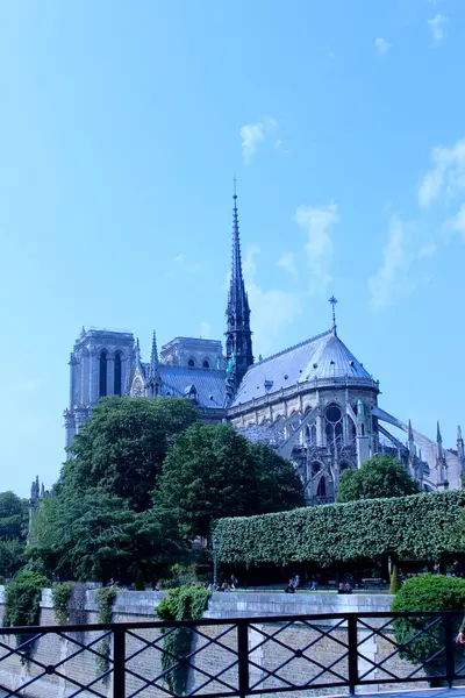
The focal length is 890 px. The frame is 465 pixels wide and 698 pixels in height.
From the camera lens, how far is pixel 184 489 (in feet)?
165

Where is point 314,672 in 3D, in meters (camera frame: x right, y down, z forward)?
(1.98, 7.81, 21.50)

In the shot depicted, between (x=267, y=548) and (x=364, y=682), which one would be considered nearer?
(x=364, y=682)

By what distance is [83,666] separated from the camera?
1213 inches

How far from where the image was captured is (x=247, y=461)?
53.9 meters

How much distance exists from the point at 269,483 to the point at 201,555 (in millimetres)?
9083

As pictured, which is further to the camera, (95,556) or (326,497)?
(326,497)

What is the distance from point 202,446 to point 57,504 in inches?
411

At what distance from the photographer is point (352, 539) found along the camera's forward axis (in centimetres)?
3938

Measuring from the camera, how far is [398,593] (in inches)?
748

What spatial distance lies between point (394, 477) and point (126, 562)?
24436 mm

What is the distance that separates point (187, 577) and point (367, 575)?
33.3 ft

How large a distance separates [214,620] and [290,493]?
2054 inches

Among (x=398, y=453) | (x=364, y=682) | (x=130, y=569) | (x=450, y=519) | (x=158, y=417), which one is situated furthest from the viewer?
(x=398, y=453)

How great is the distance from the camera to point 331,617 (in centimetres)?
1052

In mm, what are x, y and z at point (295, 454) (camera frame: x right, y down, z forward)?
(5488, 9113, 77250)

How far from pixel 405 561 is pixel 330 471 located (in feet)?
117

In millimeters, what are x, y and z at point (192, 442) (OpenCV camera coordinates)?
(-2407, 5617, 53531)

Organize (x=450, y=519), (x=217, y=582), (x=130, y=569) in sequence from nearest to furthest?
(x=450, y=519) → (x=130, y=569) → (x=217, y=582)

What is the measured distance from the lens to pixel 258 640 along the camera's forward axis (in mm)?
23953

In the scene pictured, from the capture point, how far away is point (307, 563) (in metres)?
45.0

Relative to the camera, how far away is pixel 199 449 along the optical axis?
52719mm
